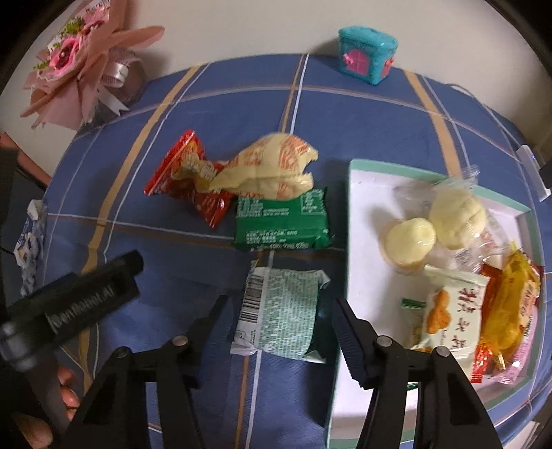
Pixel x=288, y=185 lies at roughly 0.131 metres from the camera.
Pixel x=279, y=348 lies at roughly 0.127 metres from the camera.
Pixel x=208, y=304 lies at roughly 0.164 metres from the camera.
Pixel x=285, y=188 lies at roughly 0.133 metres from the camera.
